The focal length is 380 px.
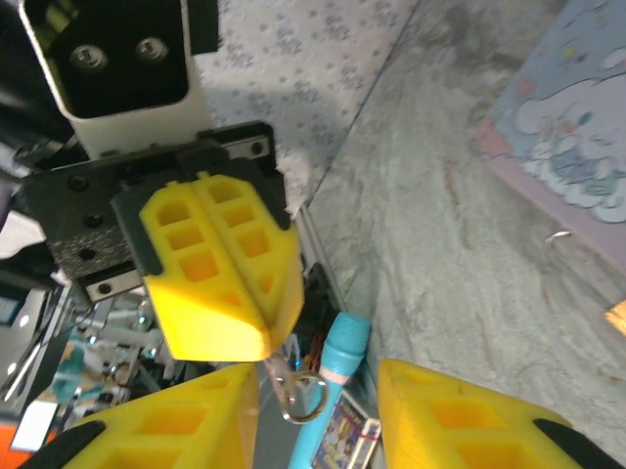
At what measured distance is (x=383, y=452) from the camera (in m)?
0.34

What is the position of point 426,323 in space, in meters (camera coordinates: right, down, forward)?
(0.104, 0.082, 0.352)

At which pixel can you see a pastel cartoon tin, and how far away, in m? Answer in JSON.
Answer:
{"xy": [558, 137], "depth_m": 0.204}

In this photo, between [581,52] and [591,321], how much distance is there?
15.5 cm

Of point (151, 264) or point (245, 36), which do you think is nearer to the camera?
point (151, 264)

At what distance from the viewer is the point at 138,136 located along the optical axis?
0.15m

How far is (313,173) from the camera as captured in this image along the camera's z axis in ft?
2.53

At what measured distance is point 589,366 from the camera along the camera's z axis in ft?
0.72

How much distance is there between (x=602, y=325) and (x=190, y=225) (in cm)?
23.8

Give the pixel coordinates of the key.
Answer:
(286, 381)

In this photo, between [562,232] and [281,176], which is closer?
[281,176]

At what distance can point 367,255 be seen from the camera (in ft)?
1.61

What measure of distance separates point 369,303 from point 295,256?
1.112 feet

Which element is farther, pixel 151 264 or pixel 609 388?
pixel 609 388

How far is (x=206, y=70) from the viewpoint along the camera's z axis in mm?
649

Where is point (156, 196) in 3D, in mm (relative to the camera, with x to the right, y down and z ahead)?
(-53, -13, 127)

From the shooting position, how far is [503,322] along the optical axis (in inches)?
11.06

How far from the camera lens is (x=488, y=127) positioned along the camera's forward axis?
0.26 m

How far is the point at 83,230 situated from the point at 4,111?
0.08 metres
